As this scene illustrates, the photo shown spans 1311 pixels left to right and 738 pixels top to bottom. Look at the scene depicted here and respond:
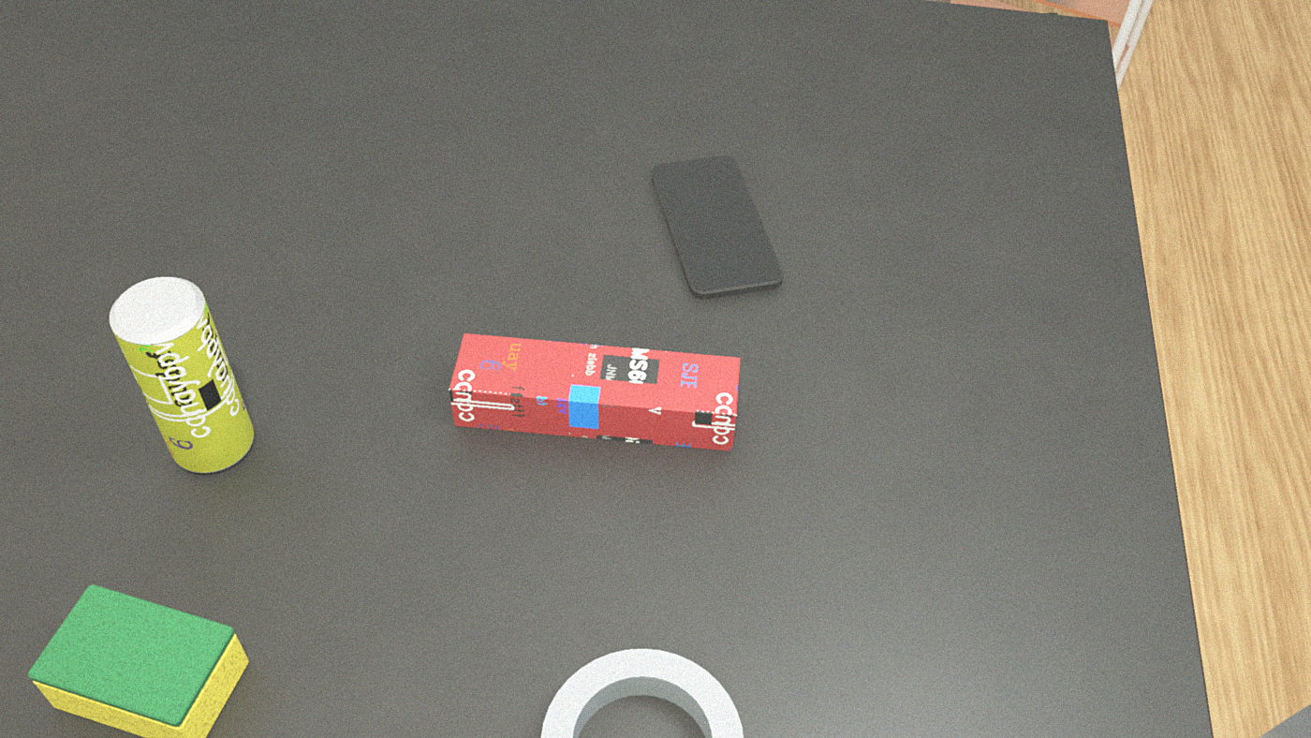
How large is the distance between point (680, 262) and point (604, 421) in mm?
176

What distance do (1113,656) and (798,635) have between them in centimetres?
18.7

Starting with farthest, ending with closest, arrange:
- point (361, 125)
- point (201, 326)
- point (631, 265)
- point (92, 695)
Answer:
point (361, 125)
point (631, 265)
point (201, 326)
point (92, 695)

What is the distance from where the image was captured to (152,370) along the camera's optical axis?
2.302ft

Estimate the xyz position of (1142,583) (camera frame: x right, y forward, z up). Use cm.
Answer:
(30.2, 75.0, -13.3)

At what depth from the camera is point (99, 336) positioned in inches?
33.79

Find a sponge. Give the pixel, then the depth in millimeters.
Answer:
(139, 666), 654 millimeters

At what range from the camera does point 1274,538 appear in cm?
153.0

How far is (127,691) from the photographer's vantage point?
2.115 feet

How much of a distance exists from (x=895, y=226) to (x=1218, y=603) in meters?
0.816

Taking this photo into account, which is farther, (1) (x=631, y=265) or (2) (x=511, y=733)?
(1) (x=631, y=265)

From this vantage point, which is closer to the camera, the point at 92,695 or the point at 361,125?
the point at 92,695

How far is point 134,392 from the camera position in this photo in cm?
82.6

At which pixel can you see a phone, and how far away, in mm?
(715, 228), 935 mm

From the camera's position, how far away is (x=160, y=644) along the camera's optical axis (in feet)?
2.174

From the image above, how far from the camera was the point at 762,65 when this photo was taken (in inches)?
42.73

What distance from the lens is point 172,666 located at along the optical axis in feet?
2.147

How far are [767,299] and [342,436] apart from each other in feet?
1.053

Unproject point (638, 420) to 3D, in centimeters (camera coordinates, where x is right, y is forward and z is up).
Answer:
(-1.1, 79.0, -3.3)
